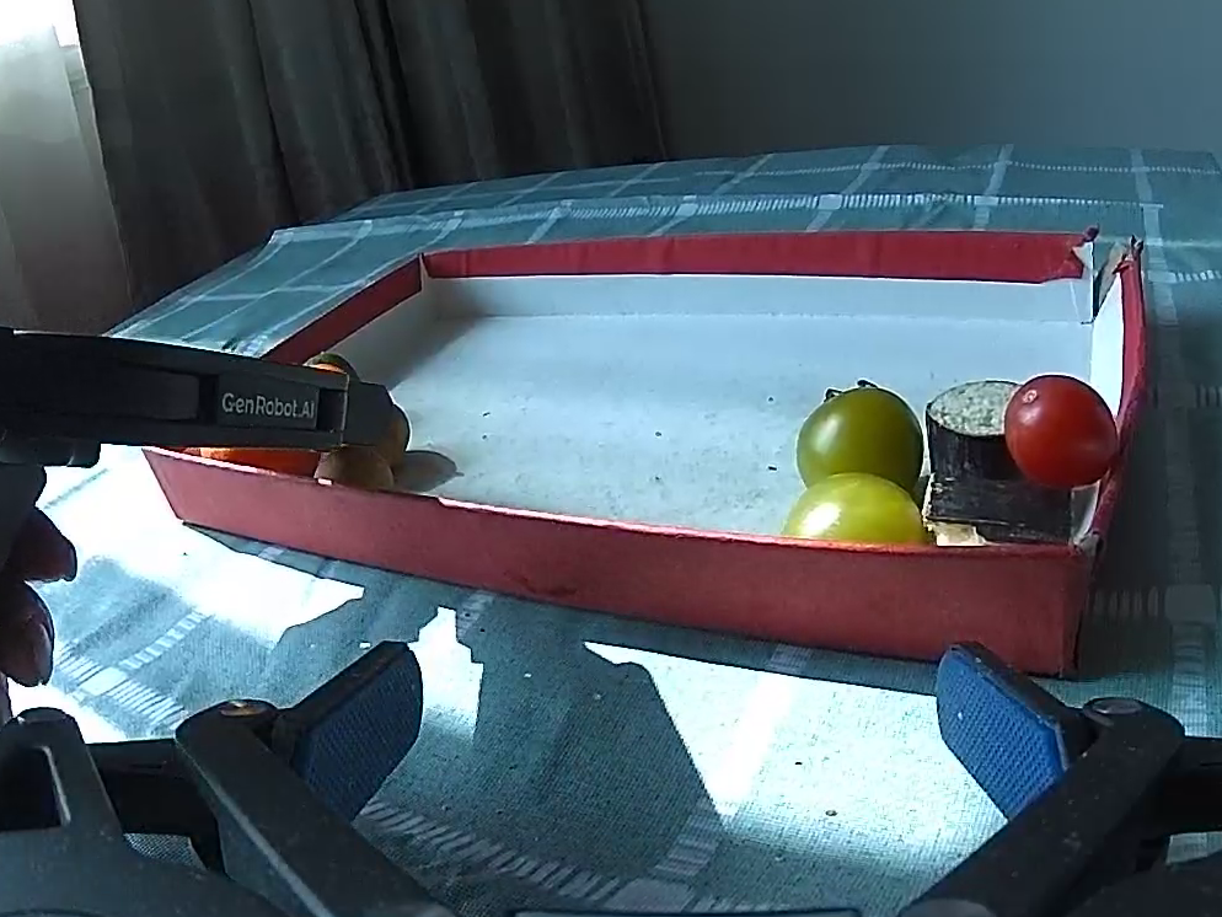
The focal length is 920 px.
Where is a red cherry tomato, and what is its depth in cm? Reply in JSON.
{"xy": [1062, 439], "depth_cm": 18.9}
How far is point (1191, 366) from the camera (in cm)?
28.2
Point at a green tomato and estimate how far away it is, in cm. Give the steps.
Location: (845, 505)
Edge pixels: (794, 504), (920, 511)
Size in the image = √((920 − 794)² + (511 − 504)²) = 126 px
Actual size ≈ 2.8 cm
Depth = focal length × actual size ÷ size in the image = 920 × 2.8 ÷ 126 = 20.4 cm
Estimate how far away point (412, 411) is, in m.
0.351
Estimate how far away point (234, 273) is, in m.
0.656
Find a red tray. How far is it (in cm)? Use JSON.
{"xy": [599, 350], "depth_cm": 37.1}
